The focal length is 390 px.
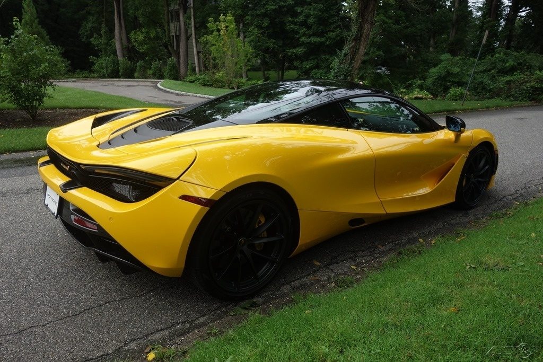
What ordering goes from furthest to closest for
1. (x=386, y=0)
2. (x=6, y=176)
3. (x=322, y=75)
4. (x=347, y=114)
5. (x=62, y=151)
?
(x=322, y=75) → (x=386, y=0) → (x=6, y=176) → (x=347, y=114) → (x=62, y=151)

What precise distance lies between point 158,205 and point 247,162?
594 millimetres

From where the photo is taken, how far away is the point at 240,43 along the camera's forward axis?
71.5 feet

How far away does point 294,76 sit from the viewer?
37375mm

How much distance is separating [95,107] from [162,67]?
23465 mm

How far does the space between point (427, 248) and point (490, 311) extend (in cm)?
141

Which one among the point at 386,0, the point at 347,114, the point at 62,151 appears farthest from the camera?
the point at 386,0

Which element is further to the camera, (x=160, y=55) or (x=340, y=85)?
(x=160, y=55)

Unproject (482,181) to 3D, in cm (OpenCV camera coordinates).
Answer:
(236, 0, 442)

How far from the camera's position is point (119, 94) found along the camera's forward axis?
685 inches

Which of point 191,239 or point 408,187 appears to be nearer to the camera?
point 191,239

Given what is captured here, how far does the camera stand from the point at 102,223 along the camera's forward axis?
90.4 inches

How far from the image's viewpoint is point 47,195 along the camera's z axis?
112 inches

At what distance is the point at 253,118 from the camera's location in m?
2.97

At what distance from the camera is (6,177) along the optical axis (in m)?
5.24

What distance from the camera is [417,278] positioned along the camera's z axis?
8.73 ft

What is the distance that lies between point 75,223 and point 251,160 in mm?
1182

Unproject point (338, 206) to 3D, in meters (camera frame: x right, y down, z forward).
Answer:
(0.50, 0.19, 2.98)

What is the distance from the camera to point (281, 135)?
2723mm

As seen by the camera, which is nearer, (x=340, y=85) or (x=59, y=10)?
(x=340, y=85)

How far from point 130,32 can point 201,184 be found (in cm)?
4591

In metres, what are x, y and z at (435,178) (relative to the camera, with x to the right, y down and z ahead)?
(1.57, -0.02, 3.80)

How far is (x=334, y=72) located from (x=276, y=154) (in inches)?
484
